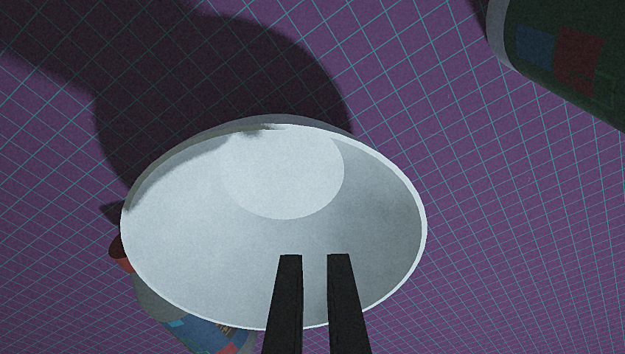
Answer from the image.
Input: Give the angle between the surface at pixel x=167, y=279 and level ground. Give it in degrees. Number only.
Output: 75
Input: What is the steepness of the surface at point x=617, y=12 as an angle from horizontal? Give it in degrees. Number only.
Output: 90
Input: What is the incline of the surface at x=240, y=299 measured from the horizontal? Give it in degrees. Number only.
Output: 70
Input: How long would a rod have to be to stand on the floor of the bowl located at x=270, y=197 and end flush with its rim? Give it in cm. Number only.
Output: 5.9
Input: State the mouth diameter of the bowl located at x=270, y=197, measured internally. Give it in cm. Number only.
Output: 12.1
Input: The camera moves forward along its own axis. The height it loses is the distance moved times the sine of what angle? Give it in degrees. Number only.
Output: 53
